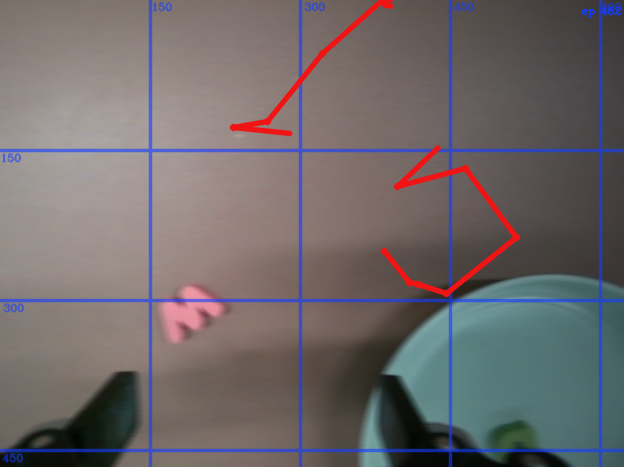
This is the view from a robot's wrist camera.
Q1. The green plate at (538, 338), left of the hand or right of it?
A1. right

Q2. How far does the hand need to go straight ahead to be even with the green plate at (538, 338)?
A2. 7.2 cm

